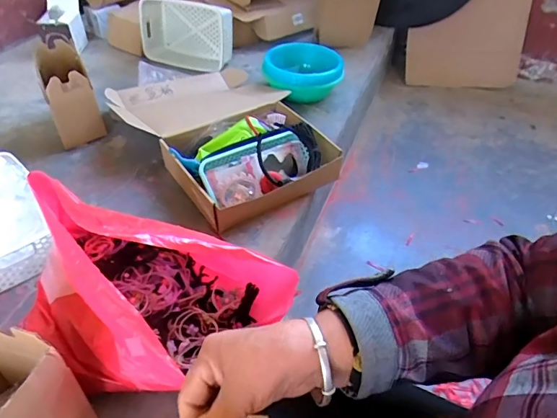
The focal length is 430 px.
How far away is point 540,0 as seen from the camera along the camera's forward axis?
1444 mm

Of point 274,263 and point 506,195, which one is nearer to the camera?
point 274,263

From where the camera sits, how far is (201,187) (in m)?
0.888

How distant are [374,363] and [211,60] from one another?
1.414m

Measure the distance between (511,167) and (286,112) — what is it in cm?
77.5

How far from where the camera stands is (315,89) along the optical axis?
4.114ft

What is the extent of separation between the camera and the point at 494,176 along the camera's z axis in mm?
1330

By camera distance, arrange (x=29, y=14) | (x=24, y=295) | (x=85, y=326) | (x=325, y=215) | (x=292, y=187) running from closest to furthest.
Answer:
(x=85, y=326) < (x=24, y=295) < (x=292, y=187) < (x=325, y=215) < (x=29, y=14)

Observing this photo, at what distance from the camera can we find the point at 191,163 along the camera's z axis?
3.039 feet

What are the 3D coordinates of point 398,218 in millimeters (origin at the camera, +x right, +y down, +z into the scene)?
(336, 25, 1199)

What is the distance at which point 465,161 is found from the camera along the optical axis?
1.401m

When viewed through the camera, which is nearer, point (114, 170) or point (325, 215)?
point (114, 170)

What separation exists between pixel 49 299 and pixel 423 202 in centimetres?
98.1

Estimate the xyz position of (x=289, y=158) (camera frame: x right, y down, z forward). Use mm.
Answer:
(26, -118, 1008)

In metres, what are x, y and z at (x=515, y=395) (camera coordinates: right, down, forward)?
(0.138, 0.108, 0.249)

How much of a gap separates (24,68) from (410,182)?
133.3 cm

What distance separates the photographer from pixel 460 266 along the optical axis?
0.353 m

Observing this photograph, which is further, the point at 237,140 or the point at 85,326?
the point at 237,140

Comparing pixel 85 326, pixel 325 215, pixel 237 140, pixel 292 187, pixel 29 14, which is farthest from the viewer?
pixel 29 14

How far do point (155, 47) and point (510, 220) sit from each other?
129.6 cm

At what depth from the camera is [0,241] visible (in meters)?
0.735

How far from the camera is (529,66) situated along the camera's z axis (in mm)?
1719

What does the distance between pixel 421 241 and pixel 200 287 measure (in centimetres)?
69.7
